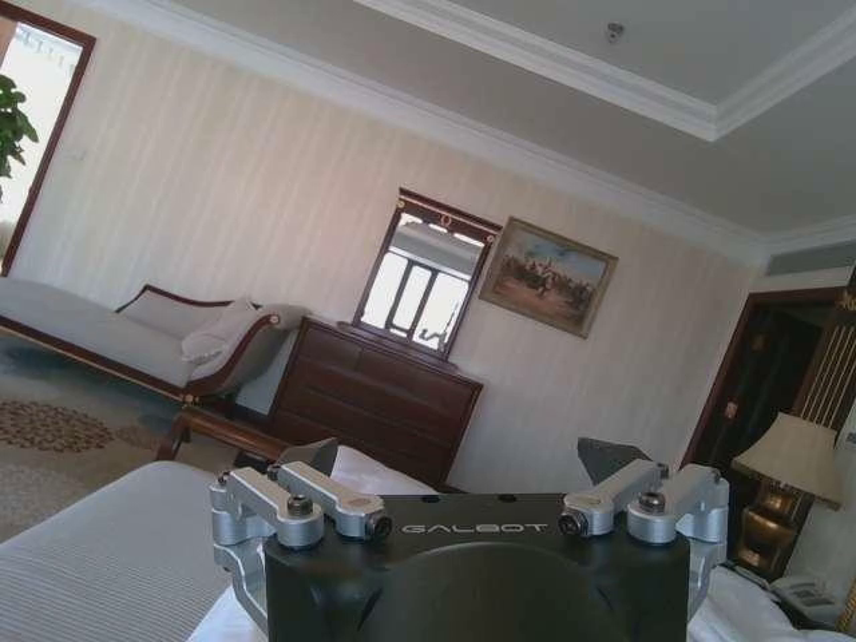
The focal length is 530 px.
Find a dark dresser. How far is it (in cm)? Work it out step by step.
Location: (393, 404)
Opposite edges: (285, 371), (461, 435)
Span in the image = sqrt((461 - 285)^2 + (435 - 371)^2) = 187 px
Actual span ≈ 113.3 cm
Depth = focal length * actual span / span in the image = 530 * 113.3 / 187 = 321.1 cm
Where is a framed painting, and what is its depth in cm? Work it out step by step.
Location: (549, 277)
Opposite edges: (494, 257), (601, 297)
Span in the image = sqrt((601 - 494)^2 + (297 - 257)^2) = 114 px
Actual span ≈ 80.1 cm
Depth = focal length * actual span / span in the image = 530 * 80.1 / 114 = 372.4 cm
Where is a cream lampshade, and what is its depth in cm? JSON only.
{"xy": [795, 451], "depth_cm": 231.0}
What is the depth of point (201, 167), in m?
3.615
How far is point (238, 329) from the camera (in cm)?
295.8
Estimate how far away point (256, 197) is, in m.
3.628
